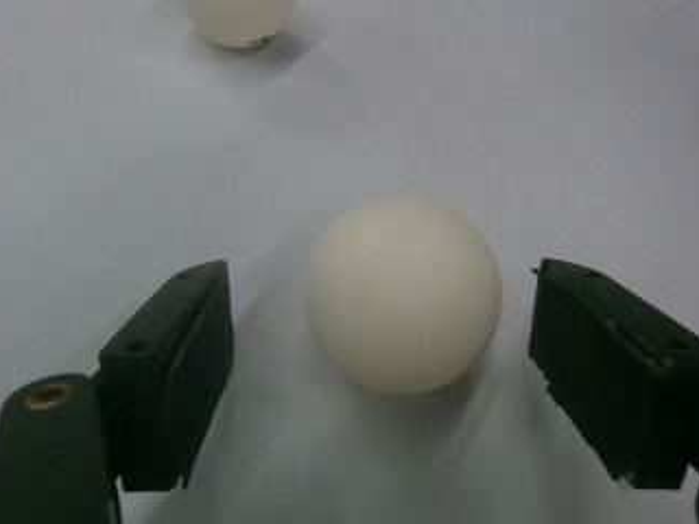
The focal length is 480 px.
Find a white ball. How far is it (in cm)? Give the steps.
Position in the image: (403, 284)
Endpoints: (333, 223), (472, 362)
Size in pixels = √((472 - 333)² + (362 - 223)²) = 197 px
Actual size ≈ 3.7 cm
Depth = focal length · actual size / size in pixels = 480 · 3.7 / 197 = 9.0 cm
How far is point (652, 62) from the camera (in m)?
0.190
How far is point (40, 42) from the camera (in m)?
0.162
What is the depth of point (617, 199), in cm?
14.7
